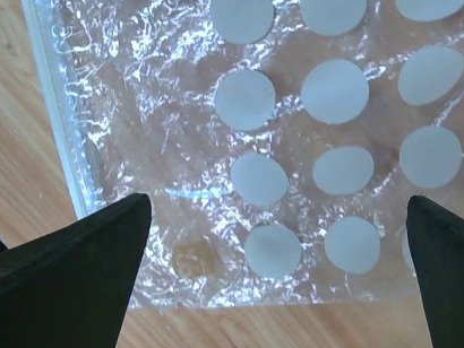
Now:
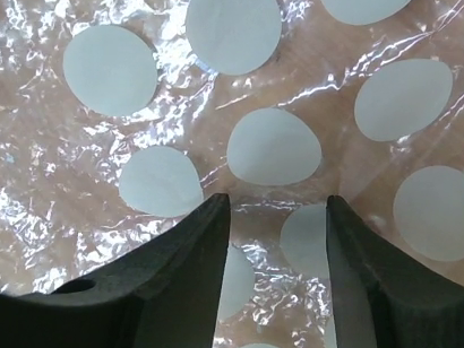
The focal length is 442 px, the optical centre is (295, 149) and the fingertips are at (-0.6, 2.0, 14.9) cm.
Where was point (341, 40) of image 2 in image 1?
[401, 29]
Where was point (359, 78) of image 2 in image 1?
[406, 57]
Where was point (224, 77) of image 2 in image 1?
[315, 34]
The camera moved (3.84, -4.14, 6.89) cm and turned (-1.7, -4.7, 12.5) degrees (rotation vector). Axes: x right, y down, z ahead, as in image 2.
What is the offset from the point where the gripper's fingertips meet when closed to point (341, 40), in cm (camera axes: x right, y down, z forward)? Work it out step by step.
In image 1: (401, 29)
Lens distortion: small
Without the rotation = (401, 29) rotated by (1.7, 4.7, -12.5) degrees = (410, -13)
Parallax in x = 410 − 341 = 69 px
Pixels from centre = 410 − 295 = 115 px
Depth = (focal length × move right − pixels from centre × move ahead) ÷ parallax = (442 × 3.84 − 115 × 6.89) ÷ 69 = (1697.28 − 792.35) ÷ 69 = 904.93 ÷ 69 = 13.1 cm
Right of the camera = (x − centre x) × depth ÷ focal length = (341 − 295) × 13.1 ÷ 442 = 1.4 cm
Down from the camera = (y − centre y) × depth ÷ focal length = (40 − 149) × 13.1 ÷ 442 = -3.2 cm
From the fingertips = (right, down, depth) − fingertips = (1.4, -3.2, 13.1) − (-0.6, 2.0, 14.9) = (2.0, -5.2, -1.8) cm
Would the fingertips close on that exact spot? no
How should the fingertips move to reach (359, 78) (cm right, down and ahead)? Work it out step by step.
In image 1: (406, 57)
Lens distortion: small
Without the rotation = (406, 57) rotated by (1.7, 4.7, -12.5) degrees = (421, 14)
Parallax in y = 14 − 78 = -64 px
Pixels from centre = 14 − 149 = -135 px
Depth = (focal length × move down − pixels from centre × move ahead) ÷ parallax = (442 × (-4.14) − (-135) × 6.89) ÷ (-64) = (-1829.88 − (-930.15)) ÷ (-64) = -899.73 ÷ (-64) = 14.1 cm
Right of the camera = (x − centre x) × depth ÷ focal length = (359 − 295) × 14.1 ÷ 442 = 2.0 cm
Down from the camera = (y − centre y) × depth ÷ focal length = (78 − 149) × 14.1 ÷ 442 = -2.3 cm
From the fingertips = (right, down, depth) − fingertips = (2.0, -2.3, 14.1) − (-0.6, 2.0, 14.9) = (2.6, -4.3, -0.8) cm
Would the fingertips close on that exact spot? no
